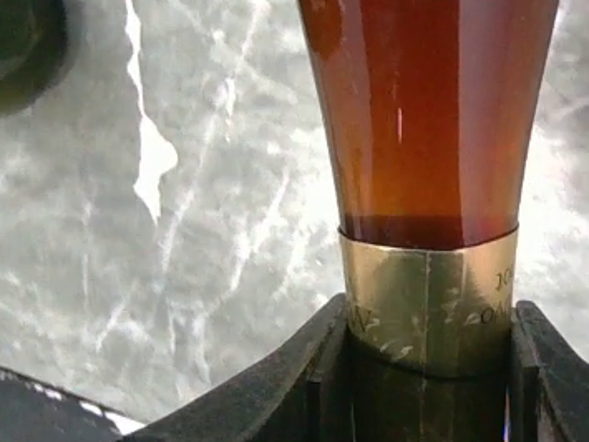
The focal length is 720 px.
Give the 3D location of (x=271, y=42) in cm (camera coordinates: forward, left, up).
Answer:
(21.9, 0.6, 5.2)

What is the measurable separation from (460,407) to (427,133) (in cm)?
4.7

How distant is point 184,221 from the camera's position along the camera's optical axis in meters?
0.269

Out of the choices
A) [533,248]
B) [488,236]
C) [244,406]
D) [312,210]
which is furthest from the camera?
[312,210]

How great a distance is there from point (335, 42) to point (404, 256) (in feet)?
0.110

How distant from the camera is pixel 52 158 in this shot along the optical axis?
292 mm

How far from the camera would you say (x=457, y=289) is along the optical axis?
0.112m

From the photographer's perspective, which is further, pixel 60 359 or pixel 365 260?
pixel 60 359

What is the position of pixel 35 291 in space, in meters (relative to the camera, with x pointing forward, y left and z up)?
(0.333, 0.105, -0.030)

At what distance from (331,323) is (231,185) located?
5.15 inches

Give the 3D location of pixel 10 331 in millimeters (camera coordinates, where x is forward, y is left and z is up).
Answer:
(355, 122, -49)

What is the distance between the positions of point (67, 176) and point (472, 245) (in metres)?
0.213

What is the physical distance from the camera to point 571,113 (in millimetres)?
178

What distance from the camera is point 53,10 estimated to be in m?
0.254

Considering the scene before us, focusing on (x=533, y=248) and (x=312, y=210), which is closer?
(x=533, y=248)

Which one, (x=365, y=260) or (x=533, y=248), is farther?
(x=533, y=248)

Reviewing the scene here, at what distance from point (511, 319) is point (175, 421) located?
6.2 centimetres

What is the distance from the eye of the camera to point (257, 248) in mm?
256

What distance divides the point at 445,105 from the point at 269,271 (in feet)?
0.535

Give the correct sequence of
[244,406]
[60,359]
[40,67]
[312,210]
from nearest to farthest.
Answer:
[244,406]
[312,210]
[40,67]
[60,359]

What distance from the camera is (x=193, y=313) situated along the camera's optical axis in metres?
0.287

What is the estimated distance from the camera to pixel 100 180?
28.3cm

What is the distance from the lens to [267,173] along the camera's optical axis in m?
0.240
